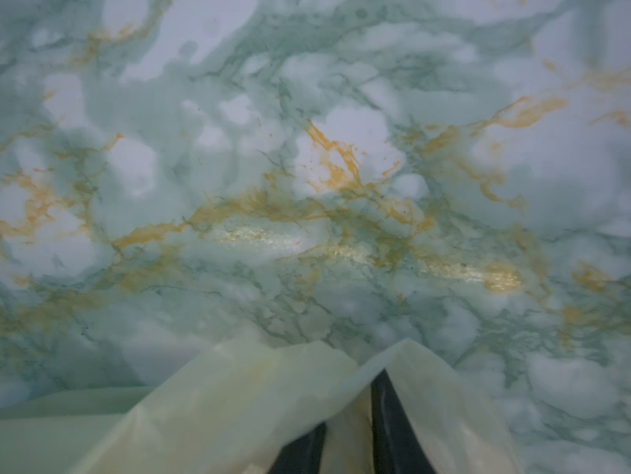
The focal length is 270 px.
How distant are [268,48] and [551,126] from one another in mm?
131

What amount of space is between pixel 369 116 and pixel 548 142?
7.6 cm

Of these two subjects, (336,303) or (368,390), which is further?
(336,303)

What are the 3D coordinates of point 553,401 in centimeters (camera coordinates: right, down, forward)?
(10.4, 6.8, 10.4)

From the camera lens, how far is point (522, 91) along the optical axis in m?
0.099

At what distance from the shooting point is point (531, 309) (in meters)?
0.104

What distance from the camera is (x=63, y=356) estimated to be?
0.587 feet

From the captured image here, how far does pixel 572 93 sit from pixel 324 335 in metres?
0.146

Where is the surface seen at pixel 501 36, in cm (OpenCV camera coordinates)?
(7.8, -7.9, 10.0)

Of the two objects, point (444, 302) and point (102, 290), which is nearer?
point (444, 302)

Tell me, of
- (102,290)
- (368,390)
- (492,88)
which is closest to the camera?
(368,390)

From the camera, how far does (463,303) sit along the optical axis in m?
0.112

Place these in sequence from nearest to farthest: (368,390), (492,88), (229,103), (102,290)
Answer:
(368,390)
(492,88)
(229,103)
(102,290)

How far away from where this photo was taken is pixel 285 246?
134 mm

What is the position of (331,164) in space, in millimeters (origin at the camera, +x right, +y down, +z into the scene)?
(9, -32, 124)

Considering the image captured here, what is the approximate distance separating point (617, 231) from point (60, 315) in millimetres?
288

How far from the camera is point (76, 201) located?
0.550 ft

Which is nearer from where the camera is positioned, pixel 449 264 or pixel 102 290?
pixel 449 264

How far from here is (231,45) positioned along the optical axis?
13.4cm

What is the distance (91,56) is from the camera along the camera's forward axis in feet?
0.516

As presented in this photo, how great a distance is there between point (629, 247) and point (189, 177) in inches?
7.96

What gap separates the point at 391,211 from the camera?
4.64 inches

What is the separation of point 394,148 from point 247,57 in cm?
8.4
